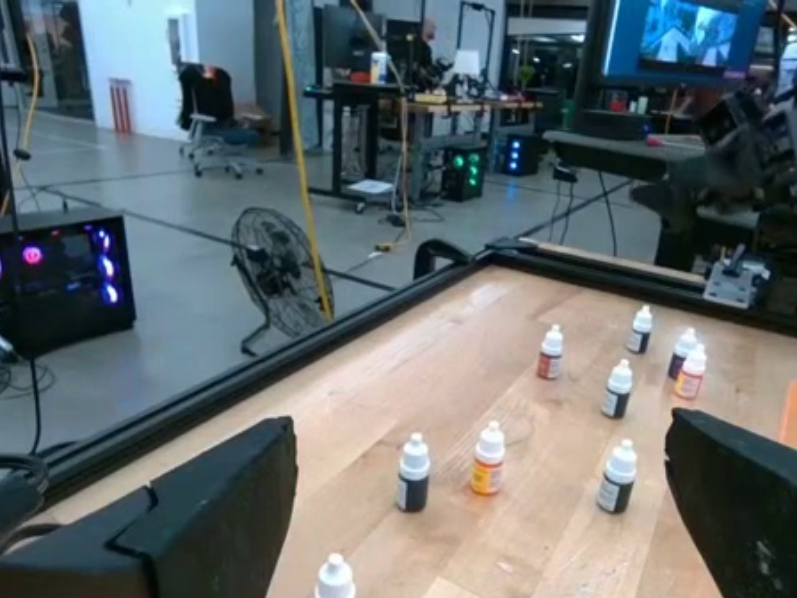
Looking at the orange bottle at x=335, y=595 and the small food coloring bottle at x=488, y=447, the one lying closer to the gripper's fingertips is the orange bottle.
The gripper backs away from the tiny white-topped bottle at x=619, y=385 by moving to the left.
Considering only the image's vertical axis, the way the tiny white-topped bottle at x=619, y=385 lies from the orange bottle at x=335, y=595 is up.
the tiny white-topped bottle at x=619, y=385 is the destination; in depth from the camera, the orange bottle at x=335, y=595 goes farther
